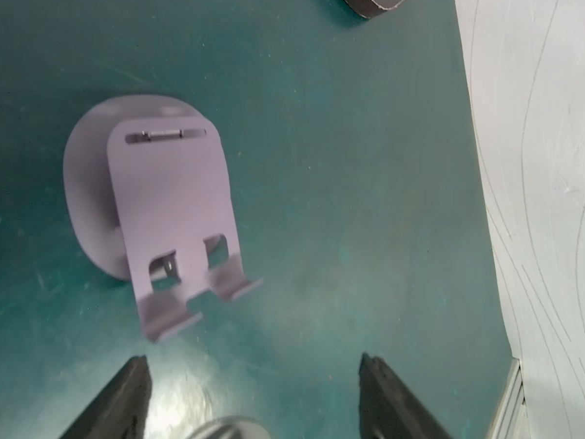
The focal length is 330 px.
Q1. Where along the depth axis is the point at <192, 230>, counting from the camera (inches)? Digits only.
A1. 5.8

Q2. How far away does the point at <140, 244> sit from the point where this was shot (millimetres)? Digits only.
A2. 127

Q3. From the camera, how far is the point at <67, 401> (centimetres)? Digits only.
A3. 12.7

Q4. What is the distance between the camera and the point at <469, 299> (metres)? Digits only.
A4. 0.475

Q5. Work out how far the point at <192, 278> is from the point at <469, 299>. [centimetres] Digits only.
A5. 43.5

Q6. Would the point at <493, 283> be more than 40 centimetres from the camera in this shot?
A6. yes

